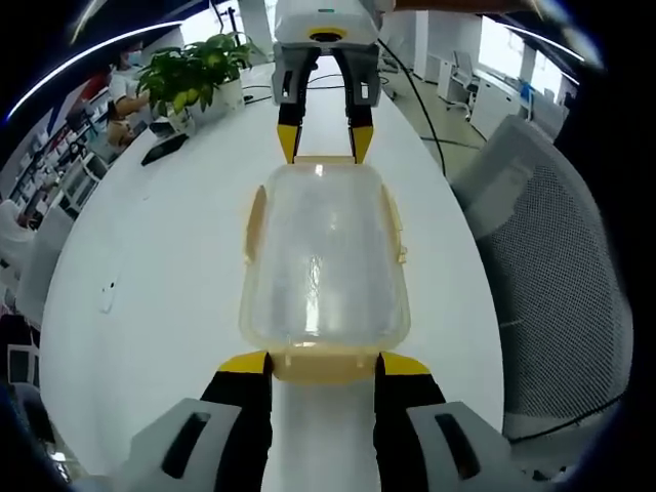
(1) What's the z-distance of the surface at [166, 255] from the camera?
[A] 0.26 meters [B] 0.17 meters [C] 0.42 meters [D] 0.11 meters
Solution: A
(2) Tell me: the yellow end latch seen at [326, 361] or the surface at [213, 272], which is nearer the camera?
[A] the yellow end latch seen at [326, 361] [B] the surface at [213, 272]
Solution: A
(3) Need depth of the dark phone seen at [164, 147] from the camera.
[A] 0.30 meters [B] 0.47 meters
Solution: B
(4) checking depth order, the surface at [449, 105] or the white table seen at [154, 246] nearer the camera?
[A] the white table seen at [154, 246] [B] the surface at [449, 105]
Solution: A
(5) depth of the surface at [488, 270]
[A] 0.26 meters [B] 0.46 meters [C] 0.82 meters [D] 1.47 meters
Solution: A
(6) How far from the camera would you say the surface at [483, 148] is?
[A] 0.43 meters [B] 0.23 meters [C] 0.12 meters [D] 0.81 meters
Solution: B
